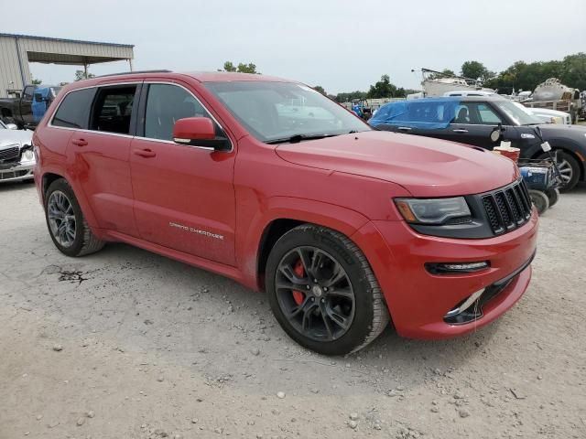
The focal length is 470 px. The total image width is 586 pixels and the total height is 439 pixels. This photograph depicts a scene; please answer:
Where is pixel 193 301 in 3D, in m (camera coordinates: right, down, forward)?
(-0.80, 0.66, 3.83)

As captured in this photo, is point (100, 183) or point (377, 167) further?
point (100, 183)

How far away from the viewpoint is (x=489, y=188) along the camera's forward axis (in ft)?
8.99

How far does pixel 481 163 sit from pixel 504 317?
120 centimetres

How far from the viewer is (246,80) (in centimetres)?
383

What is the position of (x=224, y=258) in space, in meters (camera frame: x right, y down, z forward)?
(-0.49, 0.28, 3.38)

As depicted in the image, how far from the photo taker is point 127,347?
10.4ft

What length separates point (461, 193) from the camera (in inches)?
102

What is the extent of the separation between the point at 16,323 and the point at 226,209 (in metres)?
1.83

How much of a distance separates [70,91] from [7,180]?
499 centimetres

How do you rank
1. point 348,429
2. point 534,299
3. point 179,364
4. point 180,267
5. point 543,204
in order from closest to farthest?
point 348,429 < point 179,364 < point 534,299 < point 180,267 < point 543,204

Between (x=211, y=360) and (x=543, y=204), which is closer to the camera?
(x=211, y=360)

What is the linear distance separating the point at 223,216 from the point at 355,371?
1337 mm

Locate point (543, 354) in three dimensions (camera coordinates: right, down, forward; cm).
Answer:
(156, 84, 295)

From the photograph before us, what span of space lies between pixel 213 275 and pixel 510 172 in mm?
2591

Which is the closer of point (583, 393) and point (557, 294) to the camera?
point (583, 393)

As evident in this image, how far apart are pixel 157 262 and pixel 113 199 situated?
854 mm

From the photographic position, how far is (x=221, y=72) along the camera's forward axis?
3.96m

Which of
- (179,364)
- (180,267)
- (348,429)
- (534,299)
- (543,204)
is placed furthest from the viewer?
(543,204)

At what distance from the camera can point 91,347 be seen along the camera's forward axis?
3.18 m

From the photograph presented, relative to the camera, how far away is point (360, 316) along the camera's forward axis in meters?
2.71

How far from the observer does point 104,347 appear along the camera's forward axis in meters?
3.16

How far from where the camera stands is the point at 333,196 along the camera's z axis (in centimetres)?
269
